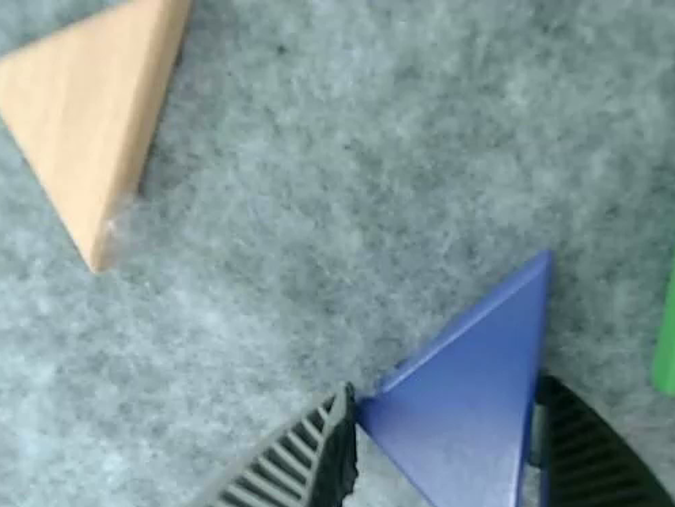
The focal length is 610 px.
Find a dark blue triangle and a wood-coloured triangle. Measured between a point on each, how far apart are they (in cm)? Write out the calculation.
Dark blue triangle: at (450, 415), depth ≈ 11.3 cm
Wood-coloured triangle: at (78, 95), depth ≈ 9.5 cm
Difference in the image plane ≈ 7.8 cm
Depth difference = 11.3 - 9.5 = 1.8 cm
Total distance = √(difference in the image plane² + depth difference²) = √(7.8² + 1.8²) = 8.0 cm
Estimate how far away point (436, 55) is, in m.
0.100
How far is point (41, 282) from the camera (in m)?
0.116
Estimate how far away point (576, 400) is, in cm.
11.5
